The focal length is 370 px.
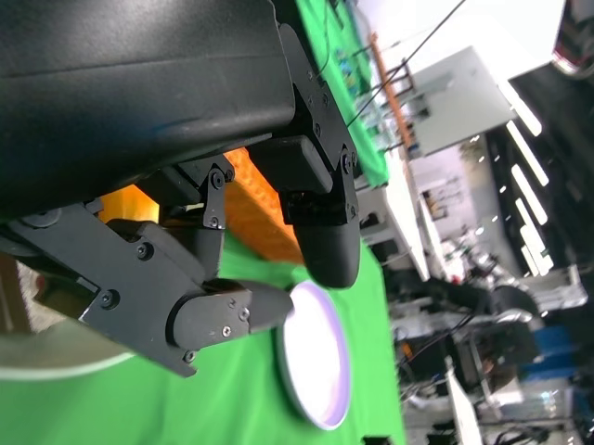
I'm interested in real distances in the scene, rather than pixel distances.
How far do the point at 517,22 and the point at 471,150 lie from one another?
3.806m

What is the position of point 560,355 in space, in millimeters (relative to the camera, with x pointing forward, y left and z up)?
(5134, -3682, -1905)

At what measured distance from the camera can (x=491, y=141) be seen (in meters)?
5.353

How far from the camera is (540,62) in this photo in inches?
87.28

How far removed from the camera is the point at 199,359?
33.2cm

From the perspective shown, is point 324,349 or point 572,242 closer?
point 324,349

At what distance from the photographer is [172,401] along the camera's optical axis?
29.2cm

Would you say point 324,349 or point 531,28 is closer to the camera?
point 324,349

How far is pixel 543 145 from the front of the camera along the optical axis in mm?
5099

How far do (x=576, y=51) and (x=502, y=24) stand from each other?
9.176ft

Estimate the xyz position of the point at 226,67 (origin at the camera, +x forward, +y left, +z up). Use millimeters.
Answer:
(71, 15, 31)

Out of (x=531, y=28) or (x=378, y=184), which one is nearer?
(x=378, y=184)

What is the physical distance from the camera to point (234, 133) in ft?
0.241

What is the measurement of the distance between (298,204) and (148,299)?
6.5 cm

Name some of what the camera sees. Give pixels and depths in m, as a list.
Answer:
- plate (316, 362): 0.512 m

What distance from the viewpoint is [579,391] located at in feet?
16.086

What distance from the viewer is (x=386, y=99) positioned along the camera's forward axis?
3.788 feet

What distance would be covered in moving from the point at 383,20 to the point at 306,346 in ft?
6.176
